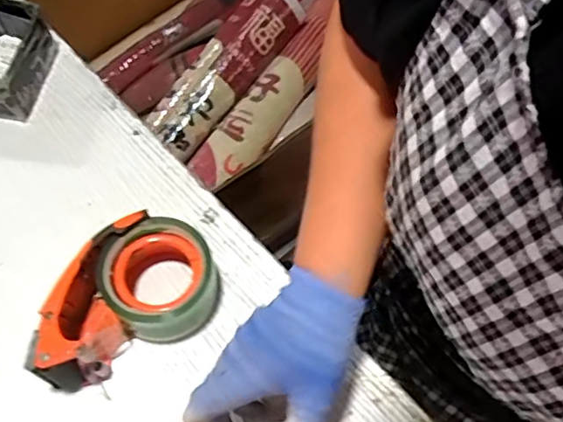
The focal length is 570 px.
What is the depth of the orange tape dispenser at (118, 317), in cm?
47.0
